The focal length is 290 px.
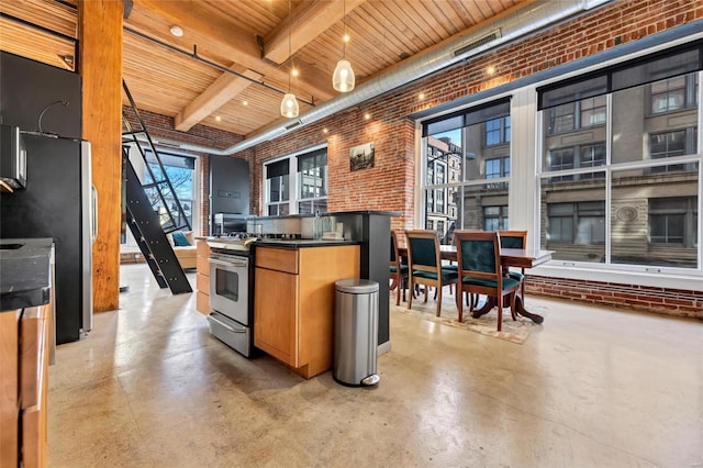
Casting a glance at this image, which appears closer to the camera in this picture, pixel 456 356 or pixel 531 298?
pixel 456 356

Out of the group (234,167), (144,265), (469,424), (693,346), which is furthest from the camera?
(234,167)

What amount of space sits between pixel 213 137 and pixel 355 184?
482 cm

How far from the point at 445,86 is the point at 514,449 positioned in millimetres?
5073

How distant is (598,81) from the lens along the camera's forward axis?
3934 millimetres

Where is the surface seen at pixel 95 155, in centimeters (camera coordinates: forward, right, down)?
(323, -281, -86)

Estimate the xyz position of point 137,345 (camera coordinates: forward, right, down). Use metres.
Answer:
(2.47, -1.79, 0.93)

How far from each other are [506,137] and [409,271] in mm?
2940

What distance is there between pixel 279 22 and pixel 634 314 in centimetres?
570

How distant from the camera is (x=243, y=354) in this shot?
229 cm

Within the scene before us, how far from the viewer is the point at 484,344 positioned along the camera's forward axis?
2.60 metres

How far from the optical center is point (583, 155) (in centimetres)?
419

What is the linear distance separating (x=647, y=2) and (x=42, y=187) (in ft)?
20.6

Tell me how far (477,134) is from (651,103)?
2.17m

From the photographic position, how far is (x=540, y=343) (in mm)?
2613

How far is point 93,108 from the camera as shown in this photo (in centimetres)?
322

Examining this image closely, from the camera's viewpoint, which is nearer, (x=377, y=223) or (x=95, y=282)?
(x=377, y=223)

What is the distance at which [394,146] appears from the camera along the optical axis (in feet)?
18.7

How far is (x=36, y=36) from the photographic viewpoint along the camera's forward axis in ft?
13.9

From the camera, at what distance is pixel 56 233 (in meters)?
2.44

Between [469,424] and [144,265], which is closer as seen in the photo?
[469,424]

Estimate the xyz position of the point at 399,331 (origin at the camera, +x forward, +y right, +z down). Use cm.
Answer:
(293, 48, 97)

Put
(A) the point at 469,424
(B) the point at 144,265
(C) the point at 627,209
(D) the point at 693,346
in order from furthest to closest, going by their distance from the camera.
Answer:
(B) the point at 144,265 > (C) the point at 627,209 > (D) the point at 693,346 > (A) the point at 469,424
